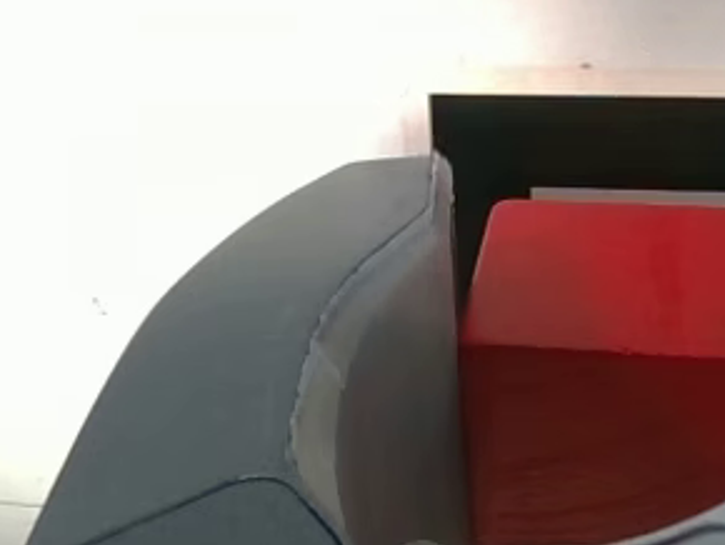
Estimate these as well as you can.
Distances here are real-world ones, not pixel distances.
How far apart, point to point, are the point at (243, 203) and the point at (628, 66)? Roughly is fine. 8cm
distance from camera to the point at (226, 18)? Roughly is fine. 18cm
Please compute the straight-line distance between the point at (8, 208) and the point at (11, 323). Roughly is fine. 3cm
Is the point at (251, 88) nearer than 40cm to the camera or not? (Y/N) Y
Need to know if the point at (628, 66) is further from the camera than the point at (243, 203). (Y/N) N
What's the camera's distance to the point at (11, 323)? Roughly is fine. 23cm
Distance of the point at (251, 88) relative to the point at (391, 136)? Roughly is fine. 3cm
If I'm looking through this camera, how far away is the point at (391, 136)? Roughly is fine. 19cm
